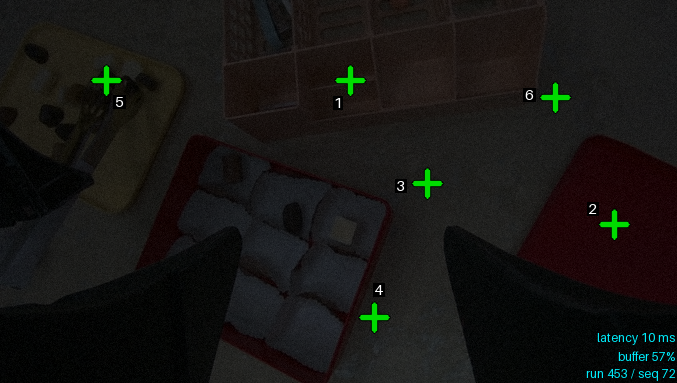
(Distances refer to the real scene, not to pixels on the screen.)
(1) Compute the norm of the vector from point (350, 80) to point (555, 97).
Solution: ~23.4 cm
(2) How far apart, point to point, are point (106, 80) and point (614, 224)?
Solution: ~66.8 cm
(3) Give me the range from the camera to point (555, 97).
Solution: ~38.7 cm
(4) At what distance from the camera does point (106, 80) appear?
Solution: ~49.3 cm
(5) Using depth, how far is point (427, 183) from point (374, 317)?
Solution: ~16.5 cm
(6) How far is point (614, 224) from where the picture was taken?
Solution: ~35.6 cm
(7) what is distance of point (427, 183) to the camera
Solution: ~40.2 cm
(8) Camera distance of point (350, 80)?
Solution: ~42.0 cm
